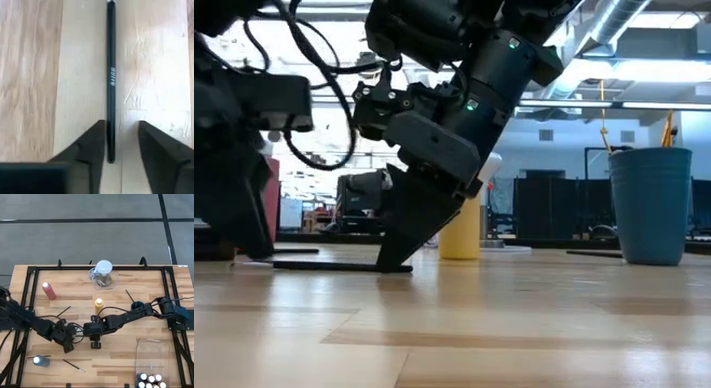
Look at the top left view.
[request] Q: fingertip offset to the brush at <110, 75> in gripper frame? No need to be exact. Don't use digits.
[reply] one centimetre to the left / three centimetres up / two centimetres forward
